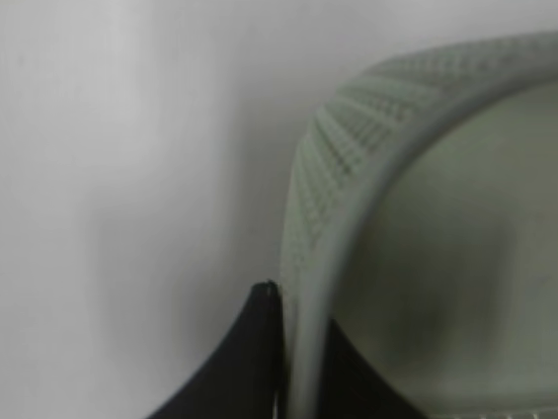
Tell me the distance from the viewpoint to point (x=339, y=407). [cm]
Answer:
7.1 cm
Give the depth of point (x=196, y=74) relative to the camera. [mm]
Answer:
164 mm
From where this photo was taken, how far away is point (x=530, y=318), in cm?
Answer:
18.6 cm
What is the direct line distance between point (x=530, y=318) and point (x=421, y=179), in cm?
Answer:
7.1 cm
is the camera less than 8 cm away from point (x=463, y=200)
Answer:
no
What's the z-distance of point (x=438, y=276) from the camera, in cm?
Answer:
17.8 cm
